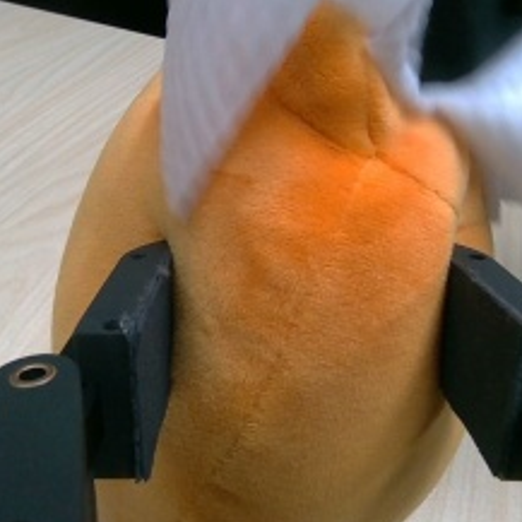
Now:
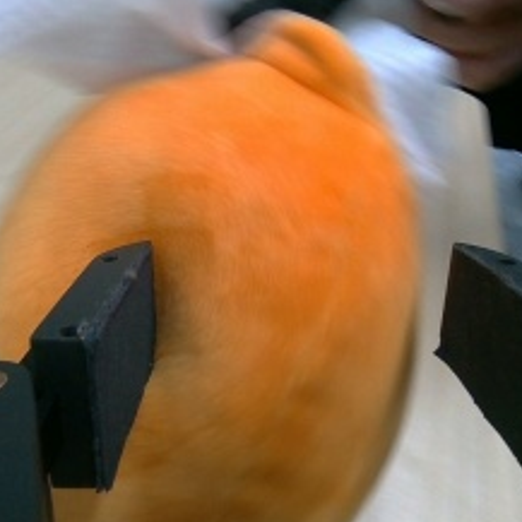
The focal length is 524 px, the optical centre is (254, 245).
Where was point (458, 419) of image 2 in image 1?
hidden
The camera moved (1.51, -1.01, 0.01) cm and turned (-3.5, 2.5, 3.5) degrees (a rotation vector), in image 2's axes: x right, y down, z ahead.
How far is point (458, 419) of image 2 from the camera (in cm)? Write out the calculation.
Match in image 1: hidden, so can't triangulate
Depth: about 19.4 cm
